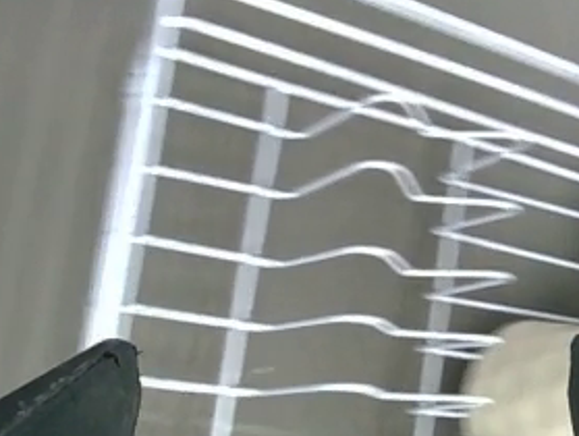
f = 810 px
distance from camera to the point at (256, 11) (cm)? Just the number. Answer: 39.6
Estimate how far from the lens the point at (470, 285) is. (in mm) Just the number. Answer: 444
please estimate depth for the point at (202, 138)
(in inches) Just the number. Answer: 15.1
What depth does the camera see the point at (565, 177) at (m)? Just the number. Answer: 0.476
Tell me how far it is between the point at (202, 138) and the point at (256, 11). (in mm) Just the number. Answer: 68
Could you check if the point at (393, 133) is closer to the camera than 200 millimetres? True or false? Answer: false
